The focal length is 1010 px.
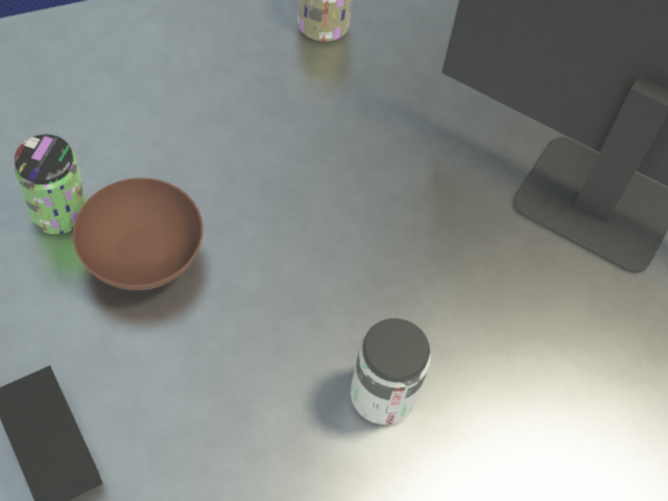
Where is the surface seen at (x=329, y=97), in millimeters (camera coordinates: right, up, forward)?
(-8, 245, 1621)

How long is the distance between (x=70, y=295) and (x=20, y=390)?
0.585ft

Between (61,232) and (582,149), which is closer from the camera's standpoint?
(61,232)

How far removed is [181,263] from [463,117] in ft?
1.709

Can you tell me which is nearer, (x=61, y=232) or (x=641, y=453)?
(x=641, y=453)

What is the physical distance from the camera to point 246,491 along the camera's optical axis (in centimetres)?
127.7

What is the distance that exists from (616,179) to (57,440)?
0.836 m

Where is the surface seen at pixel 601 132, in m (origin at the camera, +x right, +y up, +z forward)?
(0.375, 0.166, 1.426)

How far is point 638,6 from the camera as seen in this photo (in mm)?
1238

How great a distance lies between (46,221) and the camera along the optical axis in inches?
55.82

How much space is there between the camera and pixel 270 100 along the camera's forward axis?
5.278 feet

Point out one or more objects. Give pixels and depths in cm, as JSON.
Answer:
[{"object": "box", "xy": [46, 437], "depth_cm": 123.8}, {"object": "jar", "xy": [49, 183], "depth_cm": 134.6}, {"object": "monitor", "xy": [622, 105], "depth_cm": 136.9}]

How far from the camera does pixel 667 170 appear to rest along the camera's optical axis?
4.632 feet

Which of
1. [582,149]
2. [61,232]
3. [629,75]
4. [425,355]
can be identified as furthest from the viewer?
[582,149]

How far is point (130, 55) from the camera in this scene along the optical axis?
1637 millimetres

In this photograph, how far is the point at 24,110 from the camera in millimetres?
1564

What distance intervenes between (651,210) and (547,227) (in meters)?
0.166

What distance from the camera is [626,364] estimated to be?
1.411 m
